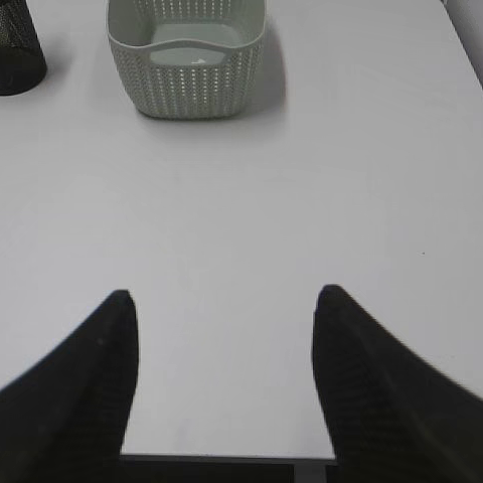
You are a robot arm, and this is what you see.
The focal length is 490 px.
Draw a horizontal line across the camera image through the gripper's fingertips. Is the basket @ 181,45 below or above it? above
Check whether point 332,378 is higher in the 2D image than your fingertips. no
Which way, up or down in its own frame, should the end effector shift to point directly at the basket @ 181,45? up
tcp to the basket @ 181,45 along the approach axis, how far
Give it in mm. 365
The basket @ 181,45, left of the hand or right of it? left
